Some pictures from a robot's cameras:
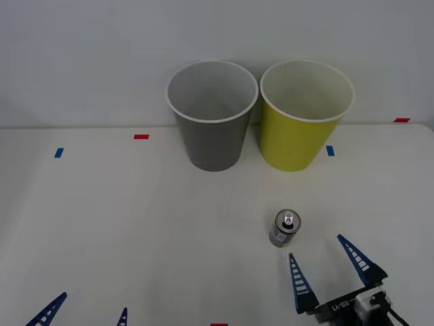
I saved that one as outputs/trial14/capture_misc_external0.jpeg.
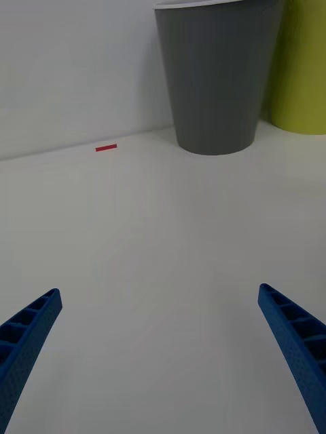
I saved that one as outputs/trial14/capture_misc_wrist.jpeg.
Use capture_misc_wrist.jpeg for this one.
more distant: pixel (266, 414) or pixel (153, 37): pixel (153, 37)
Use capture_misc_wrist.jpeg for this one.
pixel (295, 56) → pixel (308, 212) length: 29 centimetres
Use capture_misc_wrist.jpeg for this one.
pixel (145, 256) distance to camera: 32 centimetres
